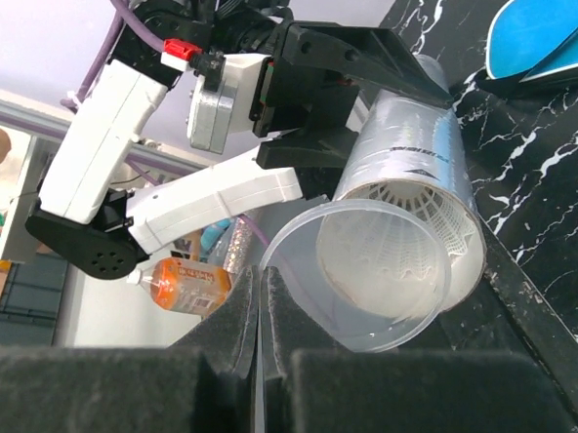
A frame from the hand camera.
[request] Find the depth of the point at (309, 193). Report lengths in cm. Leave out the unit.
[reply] 47.7
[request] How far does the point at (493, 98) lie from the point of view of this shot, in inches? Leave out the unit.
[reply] 17.4
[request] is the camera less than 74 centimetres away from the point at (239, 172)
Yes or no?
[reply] Yes
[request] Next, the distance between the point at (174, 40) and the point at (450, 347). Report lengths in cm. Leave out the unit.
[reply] 36.1
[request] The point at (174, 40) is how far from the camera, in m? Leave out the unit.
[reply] 0.271
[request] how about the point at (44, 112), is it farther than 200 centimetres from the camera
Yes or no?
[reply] No
